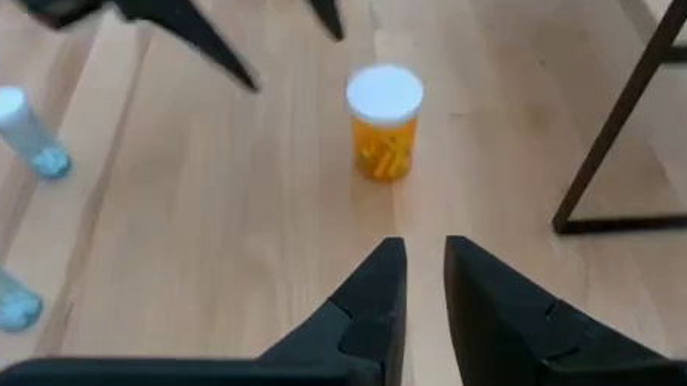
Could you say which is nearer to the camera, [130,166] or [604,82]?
[130,166]

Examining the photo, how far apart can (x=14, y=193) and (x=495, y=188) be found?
316 millimetres

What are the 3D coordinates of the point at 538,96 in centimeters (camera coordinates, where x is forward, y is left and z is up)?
(36.9, -14.9, 7.4)

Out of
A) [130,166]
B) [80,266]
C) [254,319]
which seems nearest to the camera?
[254,319]

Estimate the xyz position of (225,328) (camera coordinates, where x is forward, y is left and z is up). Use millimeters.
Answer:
(281, 64, -74)

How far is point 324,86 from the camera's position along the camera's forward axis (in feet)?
1.257

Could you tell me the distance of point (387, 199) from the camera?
1.062 ft

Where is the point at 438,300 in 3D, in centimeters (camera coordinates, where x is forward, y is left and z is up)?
(28.4, -5.4, -6.1)

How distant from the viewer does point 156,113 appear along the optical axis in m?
0.374

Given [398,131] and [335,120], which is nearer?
[398,131]

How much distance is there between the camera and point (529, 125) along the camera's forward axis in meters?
0.353

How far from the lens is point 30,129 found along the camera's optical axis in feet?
1.014

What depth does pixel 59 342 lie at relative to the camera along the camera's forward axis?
0.924 feet

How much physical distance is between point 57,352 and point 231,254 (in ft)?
0.336

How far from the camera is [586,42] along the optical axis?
401mm

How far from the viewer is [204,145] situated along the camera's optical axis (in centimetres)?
35.5

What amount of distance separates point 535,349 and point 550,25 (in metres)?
0.423

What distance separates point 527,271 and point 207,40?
8.55 inches

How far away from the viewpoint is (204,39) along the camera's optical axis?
23.7 centimetres

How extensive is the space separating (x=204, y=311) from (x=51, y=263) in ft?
0.331

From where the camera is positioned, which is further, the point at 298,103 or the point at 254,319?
the point at 298,103

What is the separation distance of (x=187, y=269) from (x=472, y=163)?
0.194 m

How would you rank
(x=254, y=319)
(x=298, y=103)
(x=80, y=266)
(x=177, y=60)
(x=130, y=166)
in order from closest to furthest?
(x=254, y=319) → (x=80, y=266) → (x=130, y=166) → (x=298, y=103) → (x=177, y=60)
